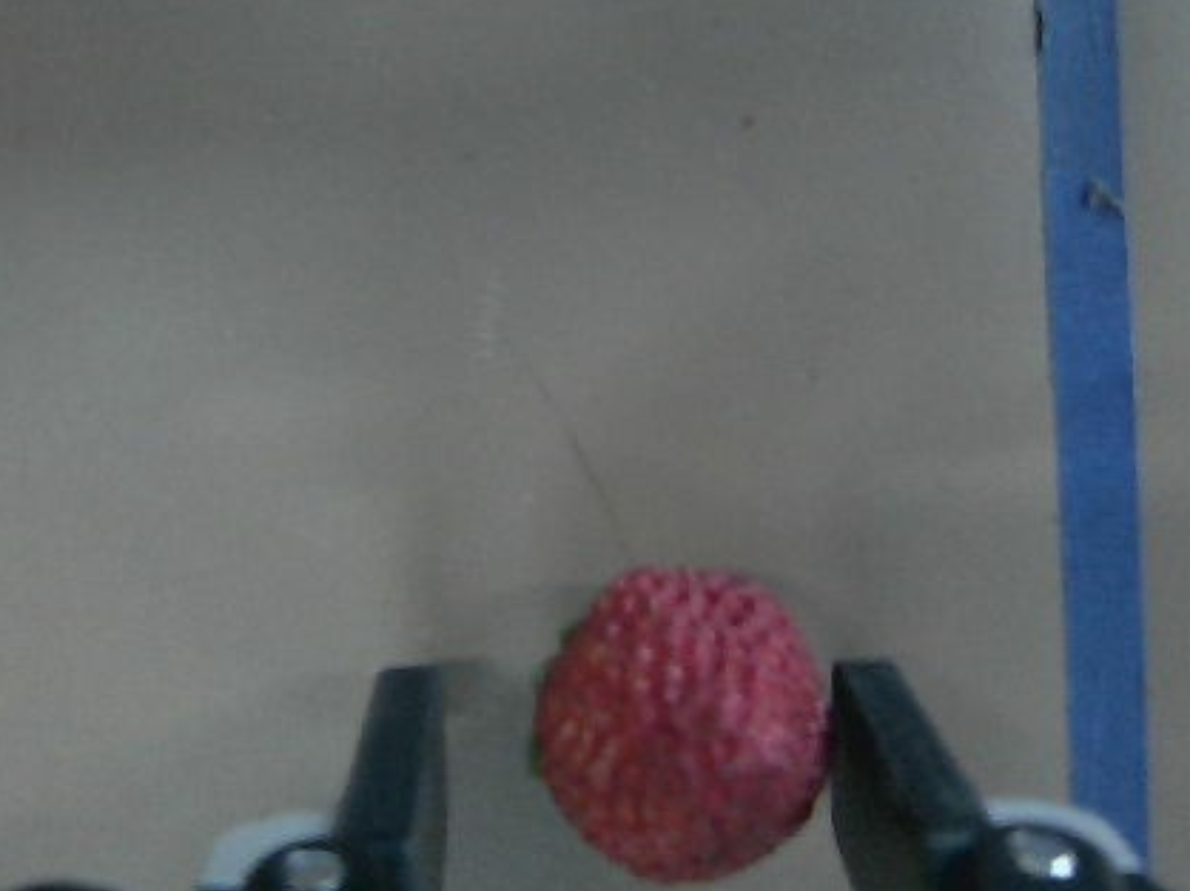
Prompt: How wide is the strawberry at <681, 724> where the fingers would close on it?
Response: 3.0 cm

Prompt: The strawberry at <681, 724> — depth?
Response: 12.9 cm

